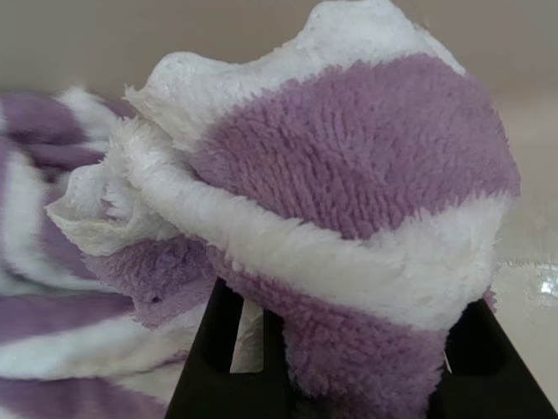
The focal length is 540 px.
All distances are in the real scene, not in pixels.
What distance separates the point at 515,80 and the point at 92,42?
203 millimetres

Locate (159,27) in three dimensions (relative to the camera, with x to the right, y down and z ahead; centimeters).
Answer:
(-5.1, -7.7, 23.6)

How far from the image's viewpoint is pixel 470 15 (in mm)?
242

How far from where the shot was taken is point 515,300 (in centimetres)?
26.4

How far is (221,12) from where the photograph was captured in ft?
0.757

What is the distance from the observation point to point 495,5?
0.786ft

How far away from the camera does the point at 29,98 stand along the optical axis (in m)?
0.256

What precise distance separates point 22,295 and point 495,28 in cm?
24.3

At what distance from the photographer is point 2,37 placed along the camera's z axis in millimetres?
236

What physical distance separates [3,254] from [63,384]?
62 millimetres

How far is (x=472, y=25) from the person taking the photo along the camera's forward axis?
0.807 ft

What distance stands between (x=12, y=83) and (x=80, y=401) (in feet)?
0.486

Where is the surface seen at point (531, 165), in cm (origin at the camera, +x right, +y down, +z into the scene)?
(13.0, -2.2, 27.9)

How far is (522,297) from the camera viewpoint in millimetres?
264

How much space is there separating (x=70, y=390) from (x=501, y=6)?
9.92 inches

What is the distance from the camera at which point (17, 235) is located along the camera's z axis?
0.236 meters

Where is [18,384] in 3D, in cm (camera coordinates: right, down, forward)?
(-11.3, 7.6, 23.1)
